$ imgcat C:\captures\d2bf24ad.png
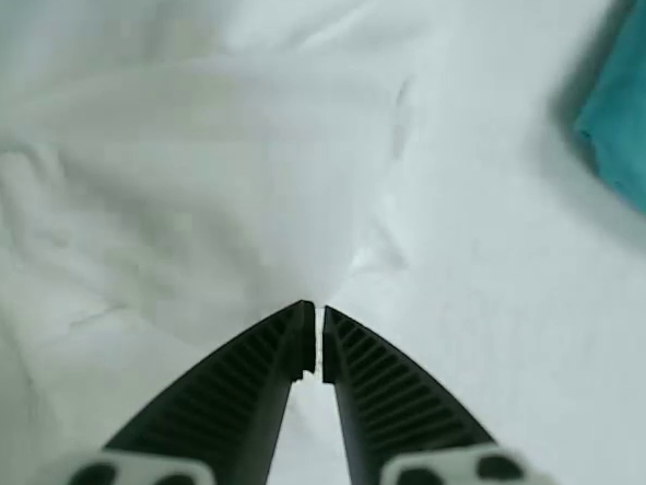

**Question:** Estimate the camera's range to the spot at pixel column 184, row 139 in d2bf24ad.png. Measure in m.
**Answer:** around 0.170 meters

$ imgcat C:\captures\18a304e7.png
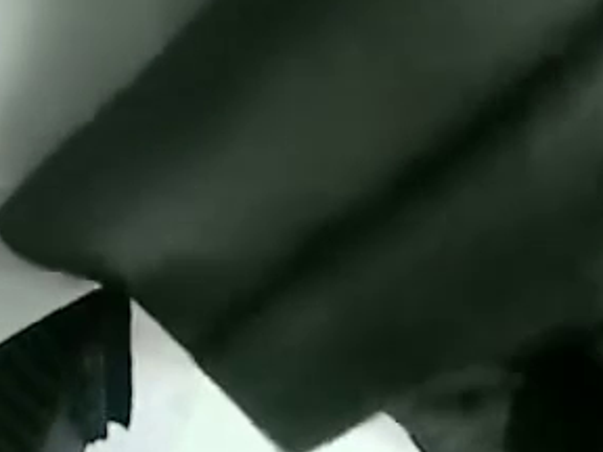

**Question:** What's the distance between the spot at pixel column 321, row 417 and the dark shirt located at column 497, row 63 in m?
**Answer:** around 0.051 meters

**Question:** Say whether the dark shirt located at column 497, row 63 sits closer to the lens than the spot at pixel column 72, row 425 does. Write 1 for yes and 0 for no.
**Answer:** 1

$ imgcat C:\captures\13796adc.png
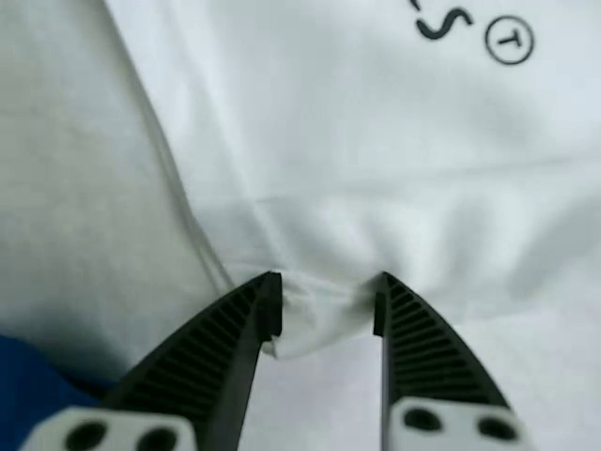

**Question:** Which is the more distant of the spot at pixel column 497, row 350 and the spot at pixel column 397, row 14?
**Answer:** the spot at pixel column 497, row 350

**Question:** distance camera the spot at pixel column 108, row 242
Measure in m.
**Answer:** around 0.123 meters

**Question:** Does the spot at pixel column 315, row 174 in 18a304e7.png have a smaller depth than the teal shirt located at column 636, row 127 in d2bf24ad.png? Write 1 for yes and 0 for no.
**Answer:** 1

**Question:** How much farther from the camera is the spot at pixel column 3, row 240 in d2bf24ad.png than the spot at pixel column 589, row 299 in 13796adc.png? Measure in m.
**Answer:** 0.047 meters

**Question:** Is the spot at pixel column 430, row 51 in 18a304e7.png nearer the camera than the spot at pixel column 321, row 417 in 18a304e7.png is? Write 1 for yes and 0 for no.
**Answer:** 1

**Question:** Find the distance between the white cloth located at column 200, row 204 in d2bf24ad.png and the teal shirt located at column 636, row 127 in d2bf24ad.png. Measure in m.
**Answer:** around 0.145 meters

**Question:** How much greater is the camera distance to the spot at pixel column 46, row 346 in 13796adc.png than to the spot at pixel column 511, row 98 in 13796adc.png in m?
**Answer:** around 0.020 meters

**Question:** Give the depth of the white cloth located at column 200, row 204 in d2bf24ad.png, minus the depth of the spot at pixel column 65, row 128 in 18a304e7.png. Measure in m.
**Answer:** 0.061 meters

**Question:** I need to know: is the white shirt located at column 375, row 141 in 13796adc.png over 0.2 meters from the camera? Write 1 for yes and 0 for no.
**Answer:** 0

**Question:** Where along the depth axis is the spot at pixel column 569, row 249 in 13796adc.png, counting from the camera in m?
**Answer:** around 0.123 meters

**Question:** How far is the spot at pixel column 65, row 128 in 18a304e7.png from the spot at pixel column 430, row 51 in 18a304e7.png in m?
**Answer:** around 0.046 meters

